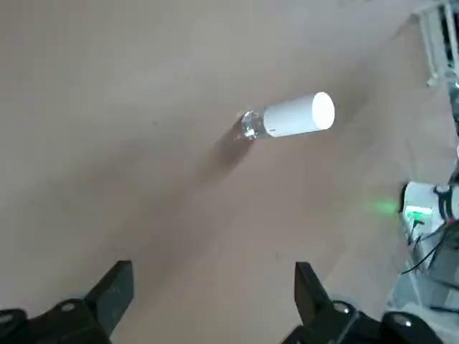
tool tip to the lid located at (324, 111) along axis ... 0.306 metres
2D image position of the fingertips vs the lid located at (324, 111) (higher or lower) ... Lower
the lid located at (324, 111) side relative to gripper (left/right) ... Right
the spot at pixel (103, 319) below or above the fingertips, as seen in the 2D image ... Below
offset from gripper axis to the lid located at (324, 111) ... 0.152 metres to the right, 0.116 metres up
